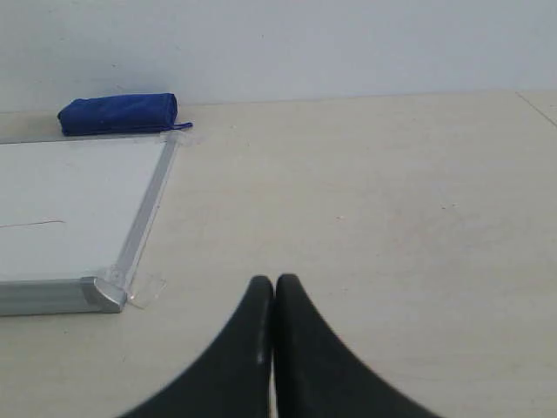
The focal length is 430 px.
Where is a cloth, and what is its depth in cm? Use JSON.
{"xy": [118, 114], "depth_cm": 57.4}
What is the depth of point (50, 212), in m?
0.451
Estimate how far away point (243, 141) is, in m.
0.561
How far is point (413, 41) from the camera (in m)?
0.607
